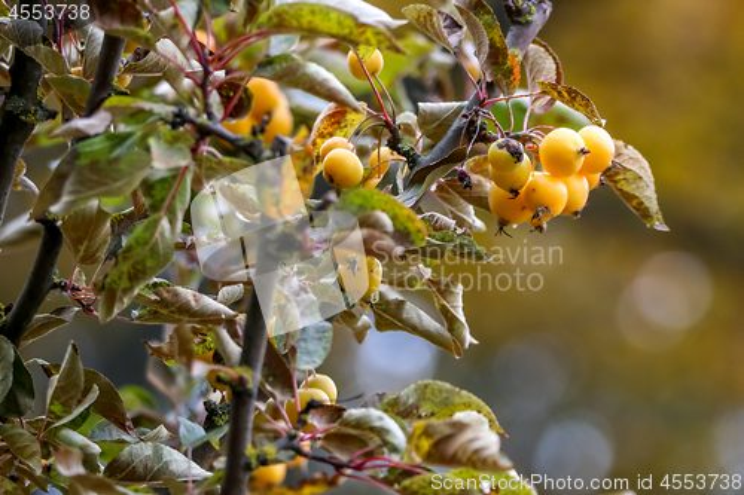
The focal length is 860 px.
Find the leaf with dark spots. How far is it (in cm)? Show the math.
Pixel: (436, 403)
Endpoints: (384, 400), (493, 412)
Apparent size = sqrt((493 - 384)^2 + (412 - 400)^2) = 110 px
True size ≈ 5.1 cm
Depth = focal length * true size / apparent size = 860 * 5.1 / 110 = 39.9 cm
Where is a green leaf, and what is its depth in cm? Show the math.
Pixel: (146, 246)
Endpoints: (104, 321), (188, 171)
Apparent size = sqrt((188 - 104)^2 + (321 - 171)^2) = 172 px
True size ≈ 7.2 cm
Depth = focal length * true size / apparent size = 860 * 7.2 / 172 = 36.0 cm
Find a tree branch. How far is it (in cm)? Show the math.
Pixel: (252, 357)
Endpoints: (231, 494), (281, 143)
Apparent size = sqrt((281 - 231)^2 + (494 - 143)^2) = 355 px
True size ≈ 14.3 cm
Depth = focal length * true size / apparent size = 860 * 14.3 / 355 = 34.6 cm
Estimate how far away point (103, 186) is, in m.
0.34
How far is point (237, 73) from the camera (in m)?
0.36
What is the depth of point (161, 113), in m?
0.35
